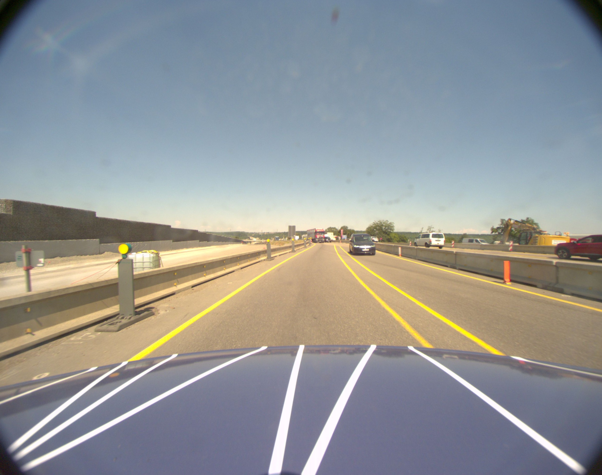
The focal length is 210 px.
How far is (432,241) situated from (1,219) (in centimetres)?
3799

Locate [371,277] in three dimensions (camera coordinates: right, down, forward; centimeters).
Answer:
(274, 150, 835)

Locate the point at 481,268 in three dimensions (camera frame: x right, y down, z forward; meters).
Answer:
(6.77, 1.08, 7.98)

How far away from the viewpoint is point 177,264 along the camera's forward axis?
1621cm

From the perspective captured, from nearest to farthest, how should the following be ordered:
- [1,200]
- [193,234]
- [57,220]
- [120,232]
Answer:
[1,200] → [57,220] → [120,232] → [193,234]

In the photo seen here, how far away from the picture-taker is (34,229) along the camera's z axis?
54.9ft

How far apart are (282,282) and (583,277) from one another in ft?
25.9

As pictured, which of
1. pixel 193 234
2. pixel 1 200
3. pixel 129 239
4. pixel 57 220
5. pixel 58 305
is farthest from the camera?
pixel 193 234

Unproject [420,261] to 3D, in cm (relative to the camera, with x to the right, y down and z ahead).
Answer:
(731, 134, 1306)

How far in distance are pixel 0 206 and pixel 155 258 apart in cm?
1647

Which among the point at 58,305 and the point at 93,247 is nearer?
the point at 58,305

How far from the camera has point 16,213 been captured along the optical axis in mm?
15431

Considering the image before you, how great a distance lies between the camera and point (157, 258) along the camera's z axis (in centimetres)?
941

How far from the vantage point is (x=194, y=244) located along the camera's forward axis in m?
57.1

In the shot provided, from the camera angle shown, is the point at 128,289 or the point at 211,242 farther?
the point at 211,242

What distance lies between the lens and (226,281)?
8266mm

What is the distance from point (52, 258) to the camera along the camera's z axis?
17.9 meters

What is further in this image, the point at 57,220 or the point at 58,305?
the point at 57,220

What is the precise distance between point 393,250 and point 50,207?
1149 inches

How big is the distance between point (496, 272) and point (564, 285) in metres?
2.03

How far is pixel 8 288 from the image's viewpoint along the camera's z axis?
8.54m

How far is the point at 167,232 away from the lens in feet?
134

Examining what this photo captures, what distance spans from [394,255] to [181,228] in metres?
47.5
